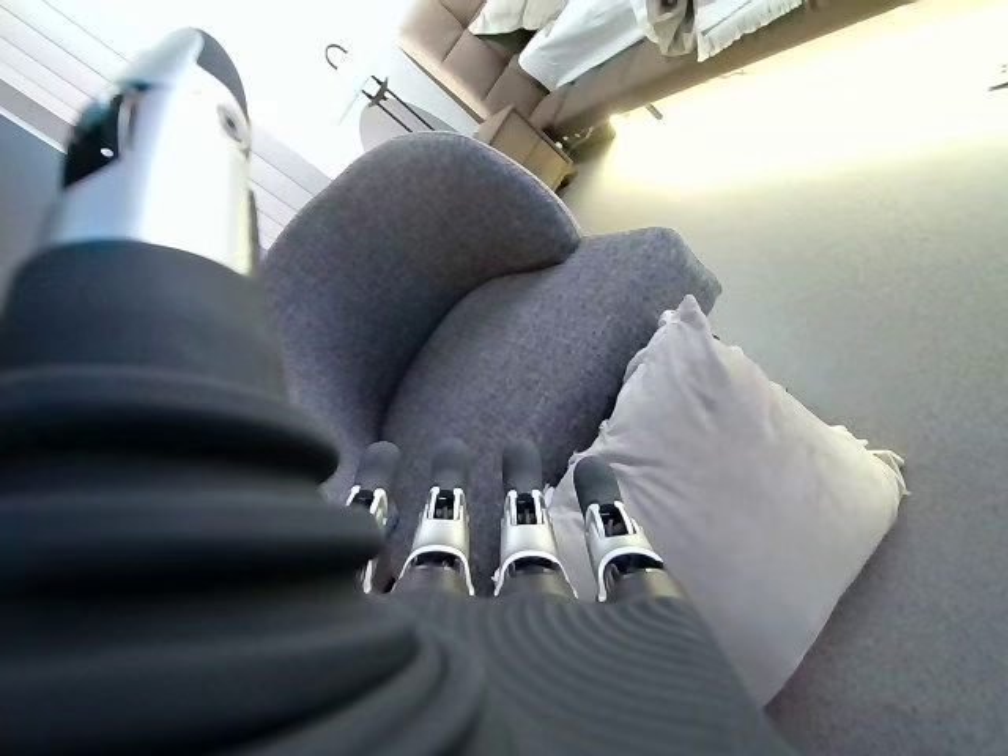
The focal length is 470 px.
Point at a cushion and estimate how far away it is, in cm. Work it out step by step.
Pixel: (764, 507)
Edges: (613, 413), (843, 591)
Apparent span = sqrt((843 - 613)^2 + (591 - 413)^2) = 291 px
Actual span: about 33.8 cm
Distance = focal length * actual span / apparent span = 470 * 33.8 / 291 = 54.6 cm
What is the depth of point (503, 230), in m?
0.84
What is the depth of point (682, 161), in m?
1.18
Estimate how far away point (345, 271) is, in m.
0.96
